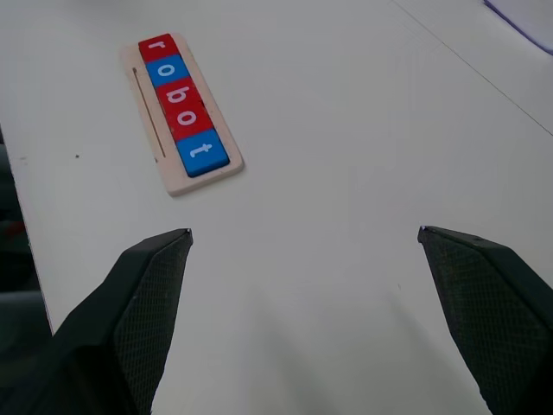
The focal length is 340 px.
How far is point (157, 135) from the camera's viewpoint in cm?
26.8

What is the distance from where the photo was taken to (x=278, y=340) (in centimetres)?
19.1

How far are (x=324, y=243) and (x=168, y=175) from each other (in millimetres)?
123

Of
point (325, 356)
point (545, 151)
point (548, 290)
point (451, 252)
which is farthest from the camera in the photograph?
point (545, 151)

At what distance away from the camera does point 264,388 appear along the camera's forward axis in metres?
0.177

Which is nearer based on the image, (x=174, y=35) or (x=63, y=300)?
(x=63, y=300)

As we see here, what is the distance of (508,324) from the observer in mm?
65

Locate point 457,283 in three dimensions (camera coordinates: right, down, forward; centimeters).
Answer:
(4.6, 1.9, 8.3)

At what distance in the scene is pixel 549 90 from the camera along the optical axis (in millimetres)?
299

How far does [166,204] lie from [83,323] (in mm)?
191

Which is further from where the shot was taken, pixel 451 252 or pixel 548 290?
pixel 451 252

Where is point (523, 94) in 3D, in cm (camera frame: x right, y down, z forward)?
(22.2, -9.9, 29.7)

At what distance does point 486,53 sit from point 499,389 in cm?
35.2

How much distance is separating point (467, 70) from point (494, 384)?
32.1 centimetres

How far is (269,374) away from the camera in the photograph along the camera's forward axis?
0.180 metres

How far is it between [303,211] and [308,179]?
2.7 cm

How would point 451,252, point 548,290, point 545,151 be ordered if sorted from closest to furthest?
point 548,290
point 451,252
point 545,151

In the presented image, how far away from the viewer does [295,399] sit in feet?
0.576

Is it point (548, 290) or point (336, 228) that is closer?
point (548, 290)

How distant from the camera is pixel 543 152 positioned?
0.268 m

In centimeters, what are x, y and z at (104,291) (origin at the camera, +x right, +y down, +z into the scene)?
(-3.2, 1.6, 6.5)

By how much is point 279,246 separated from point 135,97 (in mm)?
177

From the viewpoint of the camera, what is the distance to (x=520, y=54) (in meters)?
0.320
